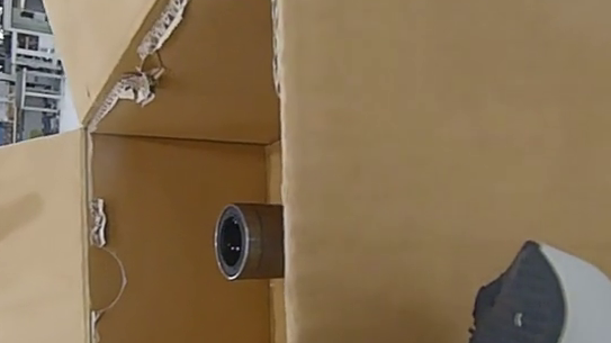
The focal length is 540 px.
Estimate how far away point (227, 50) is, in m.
0.26
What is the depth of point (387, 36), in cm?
13.1
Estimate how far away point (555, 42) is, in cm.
14.2
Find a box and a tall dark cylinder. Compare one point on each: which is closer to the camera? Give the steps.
Box: pixel (431, 56), depth ~ 13.3 cm
Tall dark cylinder: pixel (251, 229), depth ~ 35.1 cm
Compare the depths: 13.3 < 35.1
Closer: box
